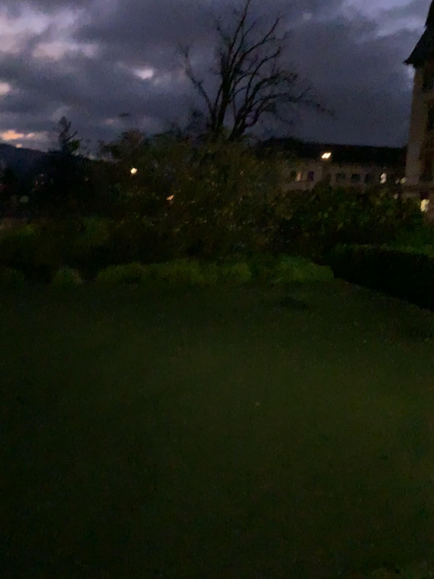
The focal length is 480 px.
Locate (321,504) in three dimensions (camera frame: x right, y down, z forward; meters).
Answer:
(0.52, 1.09, 2.38)

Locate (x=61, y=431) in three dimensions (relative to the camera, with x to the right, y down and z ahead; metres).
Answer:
(-0.97, 0.93, 3.01)

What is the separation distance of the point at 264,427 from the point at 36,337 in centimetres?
261

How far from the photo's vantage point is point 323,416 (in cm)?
334

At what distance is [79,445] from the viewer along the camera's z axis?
2.86 metres

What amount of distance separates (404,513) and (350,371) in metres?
1.97

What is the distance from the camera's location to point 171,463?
269 centimetres

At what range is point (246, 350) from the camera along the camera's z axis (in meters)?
4.70

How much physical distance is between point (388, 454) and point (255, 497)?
0.94 m

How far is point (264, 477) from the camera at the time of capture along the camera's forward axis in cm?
259

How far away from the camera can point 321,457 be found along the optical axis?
280cm

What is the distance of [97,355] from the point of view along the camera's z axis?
14.2 feet

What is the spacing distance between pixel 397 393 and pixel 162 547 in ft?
7.76

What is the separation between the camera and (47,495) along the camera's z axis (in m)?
2.40

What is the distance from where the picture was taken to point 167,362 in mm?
4262

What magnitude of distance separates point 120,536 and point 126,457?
2.06 feet

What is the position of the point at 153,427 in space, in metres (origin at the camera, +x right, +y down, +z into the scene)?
(-0.40, 0.93, 3.11)
